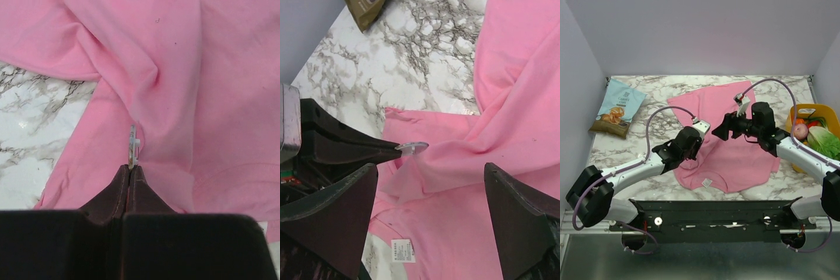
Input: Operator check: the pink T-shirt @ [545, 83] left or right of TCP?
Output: right
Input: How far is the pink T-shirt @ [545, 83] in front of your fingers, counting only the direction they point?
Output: 166 millimetres
